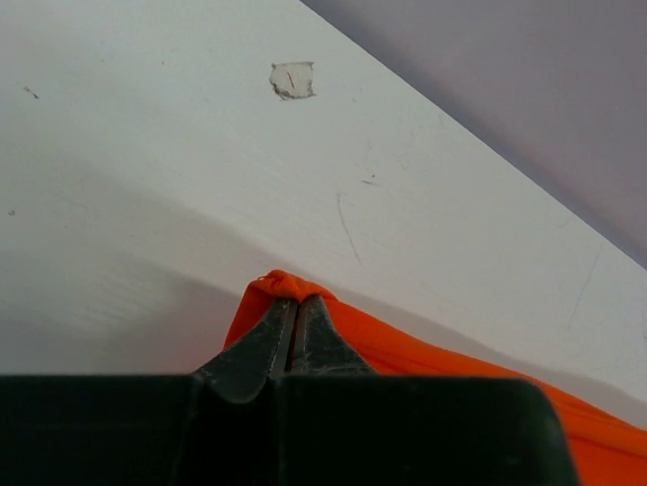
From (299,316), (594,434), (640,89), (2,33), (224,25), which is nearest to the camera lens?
(299,316)

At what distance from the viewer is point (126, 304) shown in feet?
0.57

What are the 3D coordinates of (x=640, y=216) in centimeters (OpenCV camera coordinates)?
(26.8, -2.2, 37.4)

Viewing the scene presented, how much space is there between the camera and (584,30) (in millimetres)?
243

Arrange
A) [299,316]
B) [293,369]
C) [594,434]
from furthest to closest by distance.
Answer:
1. [594,434]
2. [299,316]
3. [293,369]

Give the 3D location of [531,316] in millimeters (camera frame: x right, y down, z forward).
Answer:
(148, 53, 313)

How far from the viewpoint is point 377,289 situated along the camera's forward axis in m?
0.24

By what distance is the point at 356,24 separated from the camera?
27.2 centimetres

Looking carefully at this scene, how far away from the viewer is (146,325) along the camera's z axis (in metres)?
0.18

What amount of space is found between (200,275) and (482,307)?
18.5 cm

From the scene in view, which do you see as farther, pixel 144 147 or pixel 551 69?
pixel 551 69

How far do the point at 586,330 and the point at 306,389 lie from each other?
382 mm

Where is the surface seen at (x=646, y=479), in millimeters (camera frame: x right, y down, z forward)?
(256, 188, 347)

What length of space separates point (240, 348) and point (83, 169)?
0.407 ft

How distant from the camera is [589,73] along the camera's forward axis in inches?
10.42

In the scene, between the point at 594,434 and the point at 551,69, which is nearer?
the point at 551,69

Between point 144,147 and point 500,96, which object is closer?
point 144,147

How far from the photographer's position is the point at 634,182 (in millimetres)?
339

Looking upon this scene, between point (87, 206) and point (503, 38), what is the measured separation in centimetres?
24.0

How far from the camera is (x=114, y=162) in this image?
183 millimetres

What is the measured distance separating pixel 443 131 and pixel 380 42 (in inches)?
2.78

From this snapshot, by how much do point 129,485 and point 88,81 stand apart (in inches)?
7.69

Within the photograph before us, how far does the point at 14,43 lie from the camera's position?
0.562 ft
